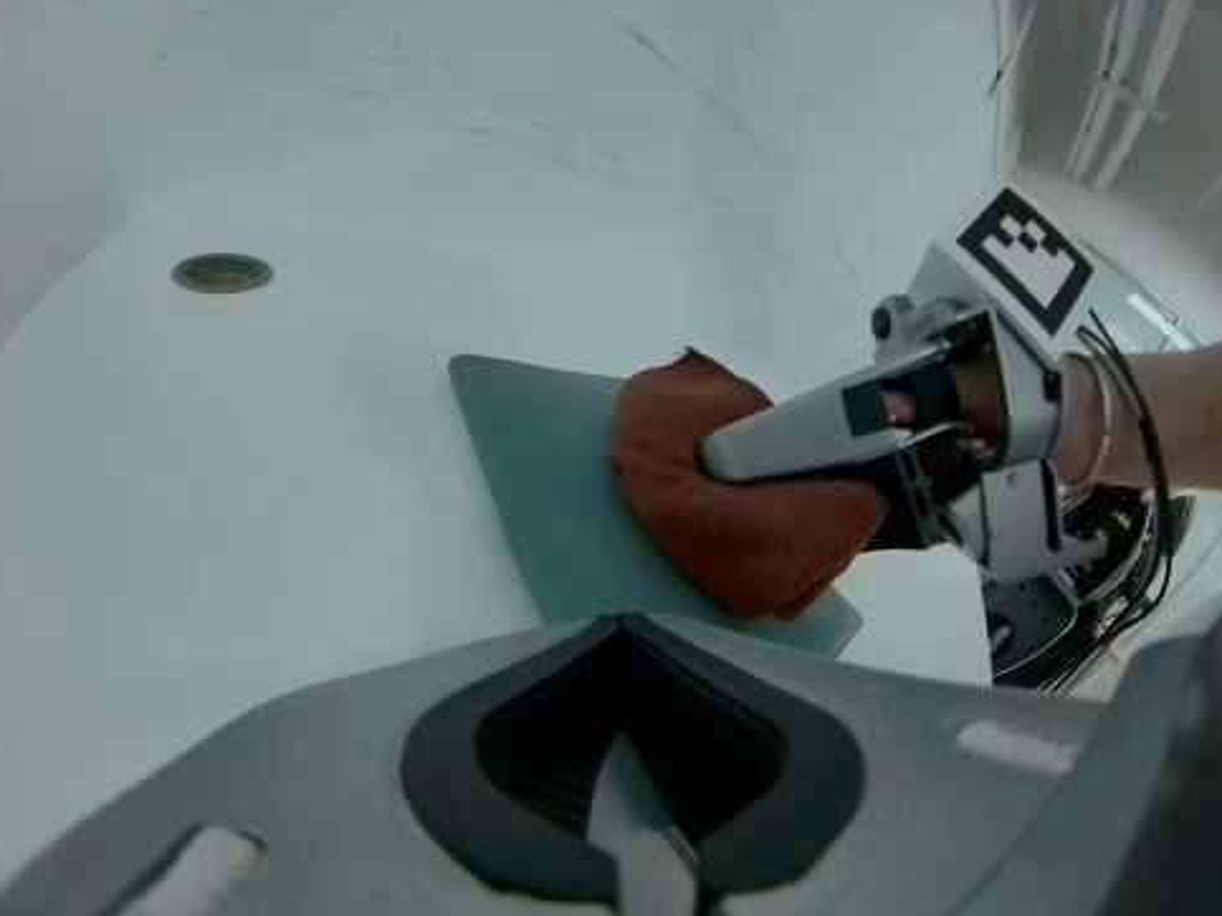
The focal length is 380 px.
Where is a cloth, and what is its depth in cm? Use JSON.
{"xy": [765, 545], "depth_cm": 13.8}
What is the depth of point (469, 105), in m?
0.268
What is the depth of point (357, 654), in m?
0.085
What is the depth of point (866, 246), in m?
0.926
